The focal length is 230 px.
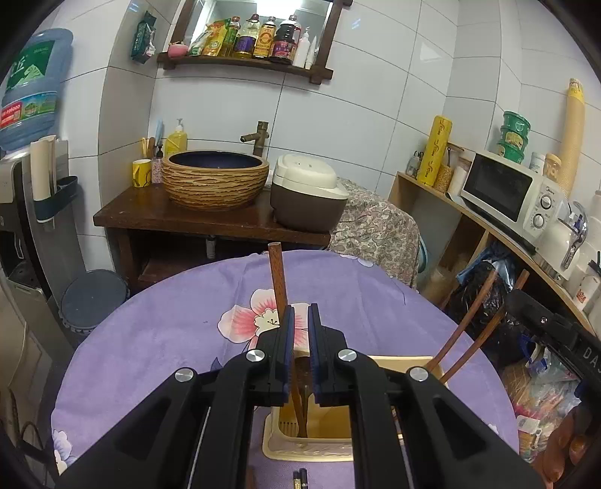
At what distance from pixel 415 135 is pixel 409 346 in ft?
3.70

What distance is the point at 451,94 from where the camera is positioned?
2.814 ft

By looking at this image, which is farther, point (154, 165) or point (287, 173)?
point (154, 165)

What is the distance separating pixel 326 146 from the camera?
39.51 inches

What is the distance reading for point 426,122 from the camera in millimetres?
989

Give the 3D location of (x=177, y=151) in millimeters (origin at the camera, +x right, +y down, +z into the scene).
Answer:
(-522, -425, 802)

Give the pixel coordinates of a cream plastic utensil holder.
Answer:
(286, 448)

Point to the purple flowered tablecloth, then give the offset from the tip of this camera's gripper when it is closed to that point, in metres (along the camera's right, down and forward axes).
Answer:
(169, 339), offset (-0.192, 0.091, 0.150)

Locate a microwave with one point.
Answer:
(514,192)

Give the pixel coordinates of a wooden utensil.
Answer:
(277, 282)

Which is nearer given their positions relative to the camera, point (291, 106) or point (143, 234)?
point (143, 234)

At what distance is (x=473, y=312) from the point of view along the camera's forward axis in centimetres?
15.5

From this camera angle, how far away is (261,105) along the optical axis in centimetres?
84.5

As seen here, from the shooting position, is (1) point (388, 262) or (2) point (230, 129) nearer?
(1) point (388, 262)

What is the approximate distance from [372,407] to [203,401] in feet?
0.18

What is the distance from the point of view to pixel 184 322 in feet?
1.02

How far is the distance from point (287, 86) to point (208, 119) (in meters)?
0.38

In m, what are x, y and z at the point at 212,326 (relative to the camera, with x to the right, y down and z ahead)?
(-0.137, 0.113, 0.323)

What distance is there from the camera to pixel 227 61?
650 millimetres

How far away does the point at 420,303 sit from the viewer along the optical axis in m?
0.48

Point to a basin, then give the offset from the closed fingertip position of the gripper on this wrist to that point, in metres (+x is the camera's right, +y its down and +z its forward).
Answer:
[216,177], offset (-0.233, -0.243, 0.452)

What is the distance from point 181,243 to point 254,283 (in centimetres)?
70.0
